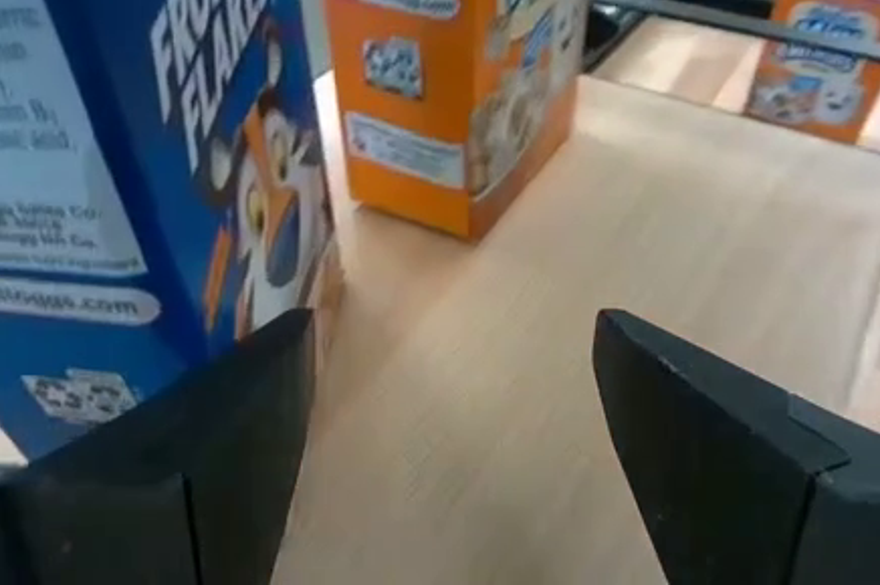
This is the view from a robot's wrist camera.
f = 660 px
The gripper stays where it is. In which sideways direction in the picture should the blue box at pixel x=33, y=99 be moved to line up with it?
right
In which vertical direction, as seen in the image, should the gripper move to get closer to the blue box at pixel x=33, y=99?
up
